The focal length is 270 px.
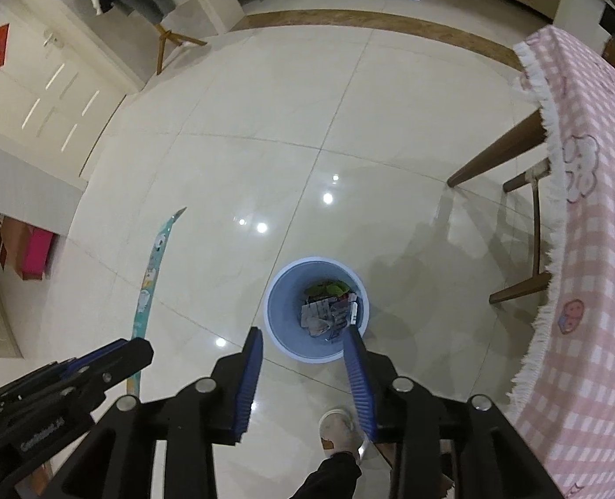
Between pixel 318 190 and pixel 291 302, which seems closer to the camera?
pixel 291 302

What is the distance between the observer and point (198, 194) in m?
1.056

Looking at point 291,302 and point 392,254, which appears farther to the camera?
point 392,254

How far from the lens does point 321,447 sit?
0.716 m

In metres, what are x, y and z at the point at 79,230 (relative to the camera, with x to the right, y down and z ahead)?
(-1.440, -0.151, 1.250)

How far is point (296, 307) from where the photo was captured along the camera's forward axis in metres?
0.781

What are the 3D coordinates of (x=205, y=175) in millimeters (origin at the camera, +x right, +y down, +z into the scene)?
(-436, -326, 1074)

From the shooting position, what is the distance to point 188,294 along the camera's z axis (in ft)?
3.118

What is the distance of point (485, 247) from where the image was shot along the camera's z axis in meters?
0.769

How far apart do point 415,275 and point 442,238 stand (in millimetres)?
159

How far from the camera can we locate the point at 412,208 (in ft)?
2.809

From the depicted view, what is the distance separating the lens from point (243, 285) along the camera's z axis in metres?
0.912

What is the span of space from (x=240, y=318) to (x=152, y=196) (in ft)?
2.471

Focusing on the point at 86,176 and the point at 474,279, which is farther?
the point at 86,176

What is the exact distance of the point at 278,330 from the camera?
0.628 m

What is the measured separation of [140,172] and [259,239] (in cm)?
85.6

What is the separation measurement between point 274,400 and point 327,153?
90.1 centimetres
